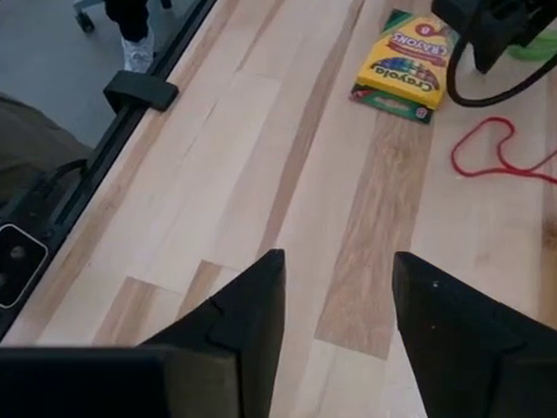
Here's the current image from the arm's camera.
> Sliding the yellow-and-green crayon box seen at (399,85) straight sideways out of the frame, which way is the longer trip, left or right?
Left
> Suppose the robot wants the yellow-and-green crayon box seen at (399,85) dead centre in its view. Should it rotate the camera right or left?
Right
